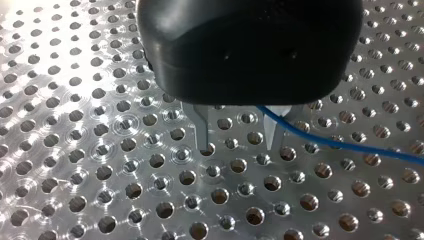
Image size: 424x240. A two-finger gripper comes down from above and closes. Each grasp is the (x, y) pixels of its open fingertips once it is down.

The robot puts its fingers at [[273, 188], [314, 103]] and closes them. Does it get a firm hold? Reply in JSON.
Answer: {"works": true}

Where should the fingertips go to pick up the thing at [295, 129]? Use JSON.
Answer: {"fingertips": [[295, 107], [319, 178]]}

